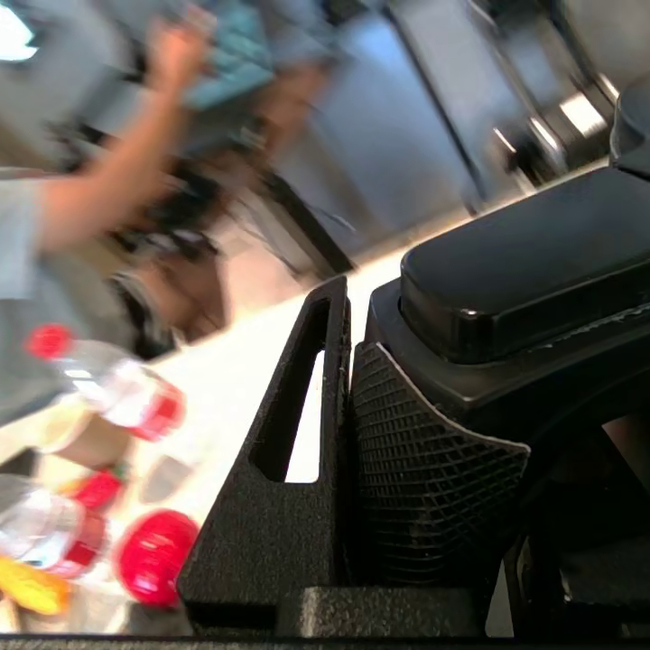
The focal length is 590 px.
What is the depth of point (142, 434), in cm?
59.0
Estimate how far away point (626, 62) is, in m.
1.501
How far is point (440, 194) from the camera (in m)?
1.966
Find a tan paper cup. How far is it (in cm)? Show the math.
Position in the image: (82, 439)
Edges: (45, 421), (126, 448)
Size in pixels = √((126 - 45)² + (448 - 421)²) = 85 px
Actual size ≈ 9.7 cm
Distance = focal length · actual size / size in pixels = 590 · 9.7 / 85 = 67.3 cm
